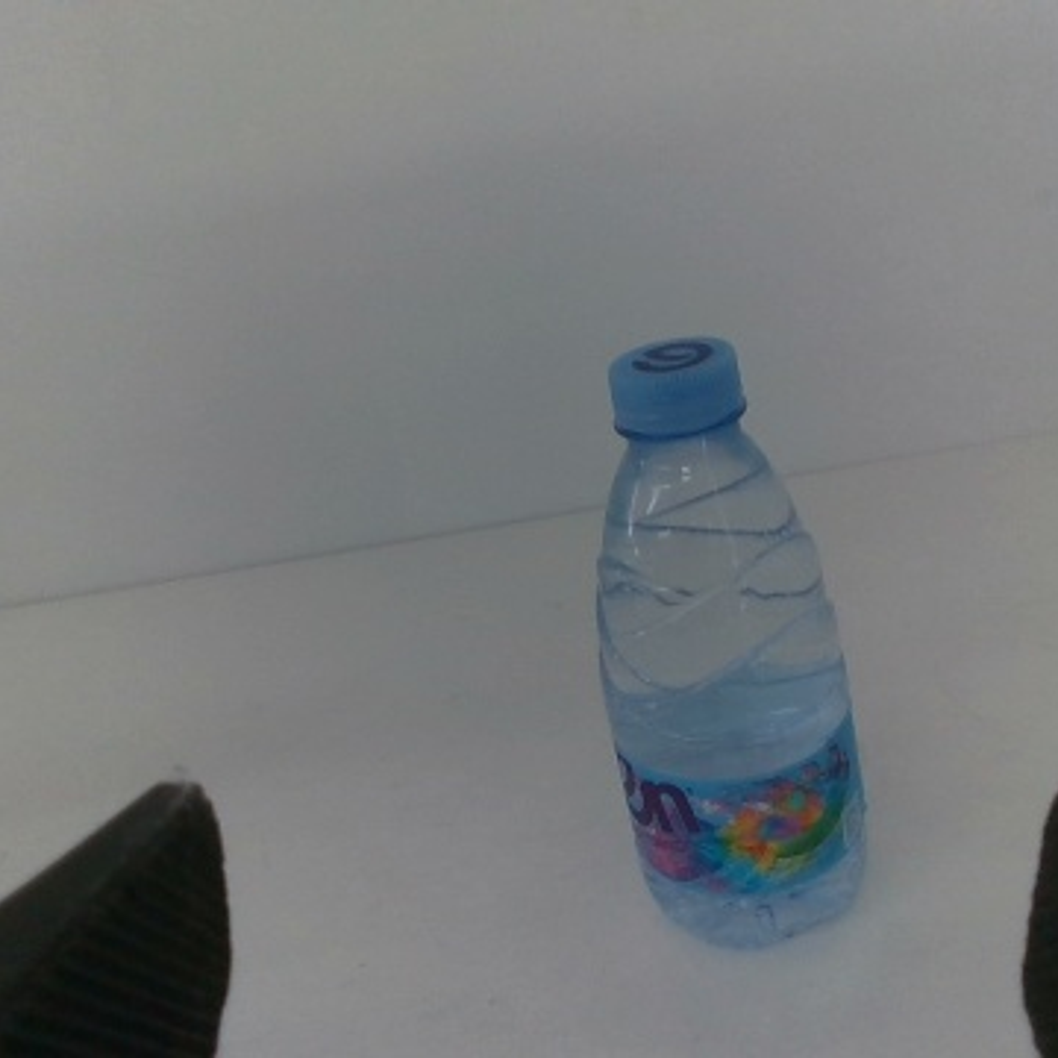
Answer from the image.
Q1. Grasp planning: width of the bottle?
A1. 0.061 meters

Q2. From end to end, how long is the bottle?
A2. 0.166 meters

